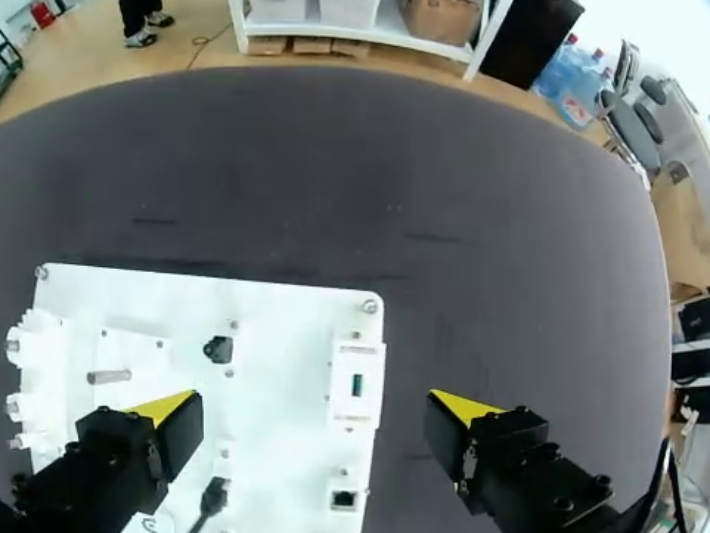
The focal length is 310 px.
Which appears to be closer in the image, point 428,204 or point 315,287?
point 315,287

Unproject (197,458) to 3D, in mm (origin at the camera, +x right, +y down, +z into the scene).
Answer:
(-102, 126, 158)

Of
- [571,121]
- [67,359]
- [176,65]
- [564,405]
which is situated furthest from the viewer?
[571,121]

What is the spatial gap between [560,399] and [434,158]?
236mm

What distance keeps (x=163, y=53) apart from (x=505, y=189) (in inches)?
67.88

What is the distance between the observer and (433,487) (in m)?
0.181

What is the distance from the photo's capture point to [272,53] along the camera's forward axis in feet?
3.706

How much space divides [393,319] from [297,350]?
0.068 meters

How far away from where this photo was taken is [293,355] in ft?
0.611

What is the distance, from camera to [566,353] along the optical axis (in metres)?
0.223

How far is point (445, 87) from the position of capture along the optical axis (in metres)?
0.282

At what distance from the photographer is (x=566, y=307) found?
0.234m

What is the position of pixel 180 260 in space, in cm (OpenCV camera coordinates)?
(-12.4, -0.6, 20.0)

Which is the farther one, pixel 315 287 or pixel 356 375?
pixel 315 287

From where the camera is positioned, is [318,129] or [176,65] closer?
[318,129]

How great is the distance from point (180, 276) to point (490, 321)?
22.7cm

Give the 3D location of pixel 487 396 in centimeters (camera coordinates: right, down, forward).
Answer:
(10.2, 9.5, 20.5)

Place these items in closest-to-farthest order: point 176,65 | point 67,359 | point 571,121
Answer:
point 67,359
point 176,65
point 571,121

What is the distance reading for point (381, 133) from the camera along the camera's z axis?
25.1 cm

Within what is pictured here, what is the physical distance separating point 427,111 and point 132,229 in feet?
0.916

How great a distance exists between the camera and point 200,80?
24.8cm

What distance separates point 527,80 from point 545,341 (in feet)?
5.128

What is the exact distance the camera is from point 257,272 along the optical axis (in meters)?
0.206
